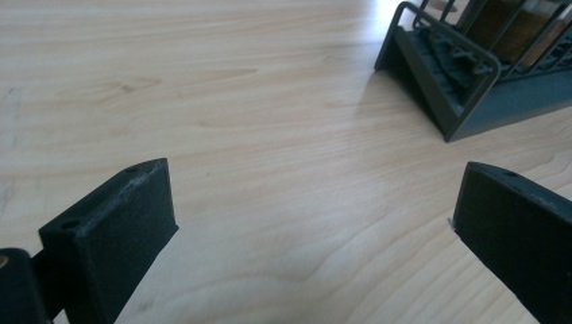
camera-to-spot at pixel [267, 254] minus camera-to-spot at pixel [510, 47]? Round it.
-2 inches.
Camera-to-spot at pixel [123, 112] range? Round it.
7 inches.
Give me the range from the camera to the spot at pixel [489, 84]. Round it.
7 inches.
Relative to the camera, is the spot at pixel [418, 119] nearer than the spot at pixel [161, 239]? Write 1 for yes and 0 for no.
0
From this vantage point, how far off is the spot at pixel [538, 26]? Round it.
7 inches.
